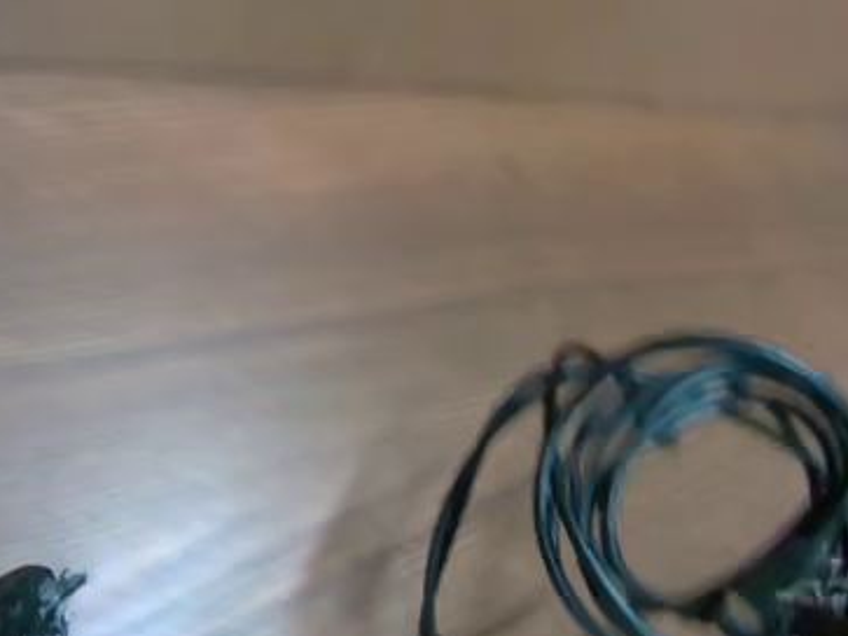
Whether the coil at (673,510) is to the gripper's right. yes
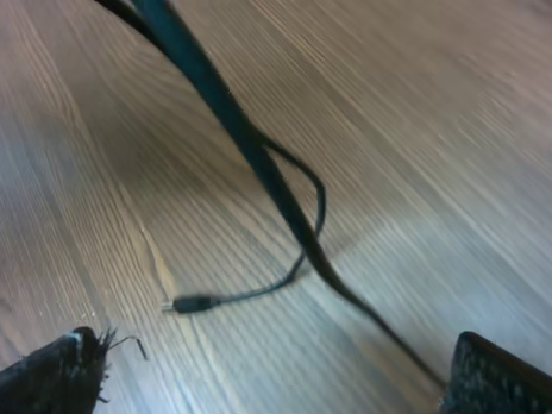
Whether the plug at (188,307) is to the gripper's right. no
